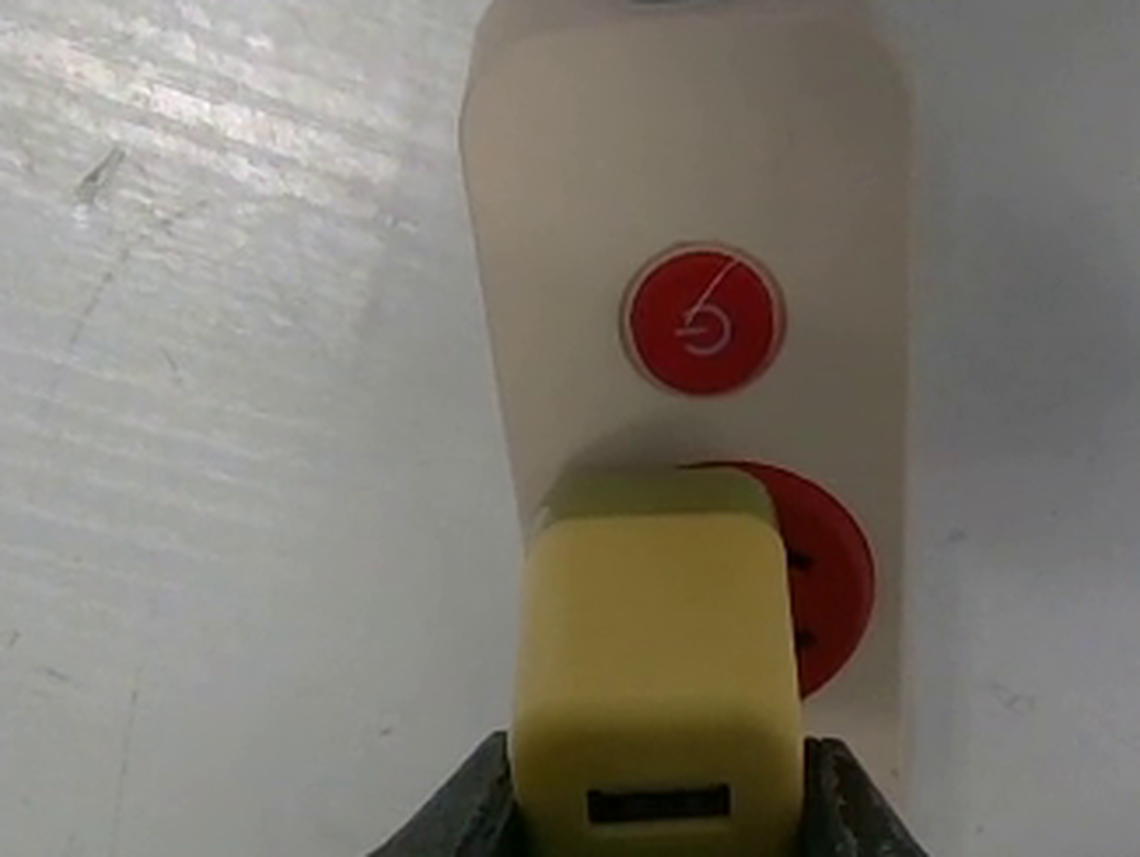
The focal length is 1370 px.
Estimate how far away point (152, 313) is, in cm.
16.3
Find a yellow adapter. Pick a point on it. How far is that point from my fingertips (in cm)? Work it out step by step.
Where the fingertips would meet: at (682, 763), depth ≈ 14.9 cm
Yellow adapter: at (659, 715), depth ≈ 12.6 cm
Ahead = object depth - fingertip depth = 12.6 - 14.9 = -2.3 cm
Right of the fingertips ≈ -0.1 cm
Down from the fingertips ≈ -0.7 cm
Distance = √(ahead² + right² + down²) = √((-2.3)² + (-0.1)² + (-0.7)²) = 2.4 cm
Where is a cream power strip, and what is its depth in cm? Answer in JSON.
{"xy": [690, 169], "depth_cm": 13.2}
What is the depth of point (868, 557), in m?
0.16
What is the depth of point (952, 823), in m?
0.22
